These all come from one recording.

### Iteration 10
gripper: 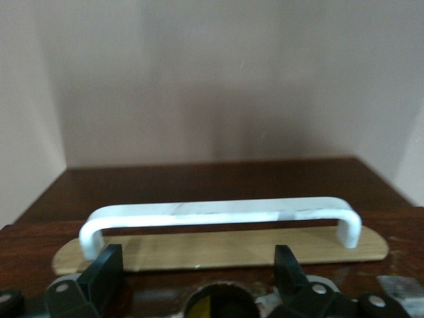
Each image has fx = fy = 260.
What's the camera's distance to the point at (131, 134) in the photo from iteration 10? 0.284 m
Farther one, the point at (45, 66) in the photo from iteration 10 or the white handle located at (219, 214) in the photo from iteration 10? the point at (45, 66) in the photo from iteration 10

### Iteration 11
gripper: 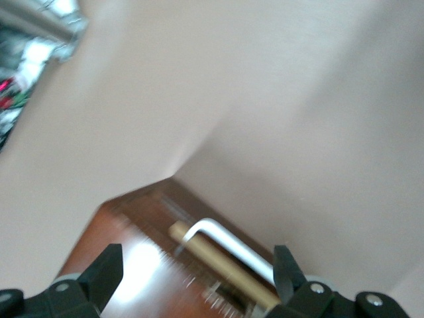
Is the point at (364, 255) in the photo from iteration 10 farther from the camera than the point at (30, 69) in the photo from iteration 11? no
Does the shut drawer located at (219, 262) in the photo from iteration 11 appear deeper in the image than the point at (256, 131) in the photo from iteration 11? no
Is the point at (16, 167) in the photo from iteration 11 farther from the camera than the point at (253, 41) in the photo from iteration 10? yes
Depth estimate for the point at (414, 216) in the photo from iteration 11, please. 0.394 m
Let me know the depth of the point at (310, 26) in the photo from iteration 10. 0.241 m
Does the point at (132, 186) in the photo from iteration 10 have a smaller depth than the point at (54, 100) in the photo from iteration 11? yes
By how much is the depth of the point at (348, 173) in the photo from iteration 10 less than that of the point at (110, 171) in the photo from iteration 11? 0.207 m
